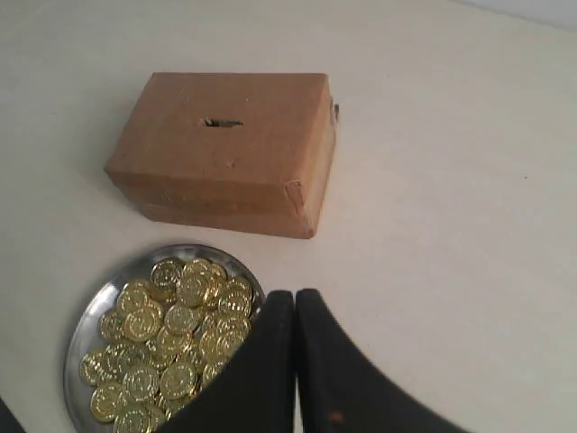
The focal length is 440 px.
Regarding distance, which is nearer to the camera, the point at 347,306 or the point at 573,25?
the point at 347,306

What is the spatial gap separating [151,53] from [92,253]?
325 millimetres

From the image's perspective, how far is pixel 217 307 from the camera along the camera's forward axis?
0.43 m

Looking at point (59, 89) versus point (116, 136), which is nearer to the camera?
point (116, 136)

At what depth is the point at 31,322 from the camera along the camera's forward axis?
18.54 inches

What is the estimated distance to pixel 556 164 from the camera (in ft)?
1.43

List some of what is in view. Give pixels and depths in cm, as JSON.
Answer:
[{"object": "box", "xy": [235, 153], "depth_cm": 39.4}]

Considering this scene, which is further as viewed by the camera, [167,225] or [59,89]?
[59,89]

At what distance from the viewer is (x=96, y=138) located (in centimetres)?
59.5

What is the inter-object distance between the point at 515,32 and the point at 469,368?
1.314ft

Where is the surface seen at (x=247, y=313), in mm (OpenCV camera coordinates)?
(-37, 107, 419)

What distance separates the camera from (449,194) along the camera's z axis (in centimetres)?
44.3

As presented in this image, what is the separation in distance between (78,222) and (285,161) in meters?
0.29

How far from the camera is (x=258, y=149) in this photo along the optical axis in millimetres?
390

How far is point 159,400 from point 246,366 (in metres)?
0.36

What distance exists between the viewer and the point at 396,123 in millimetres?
505

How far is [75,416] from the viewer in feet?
1.31

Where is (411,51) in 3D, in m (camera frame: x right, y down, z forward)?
(0.156, -0.184, 0.560)
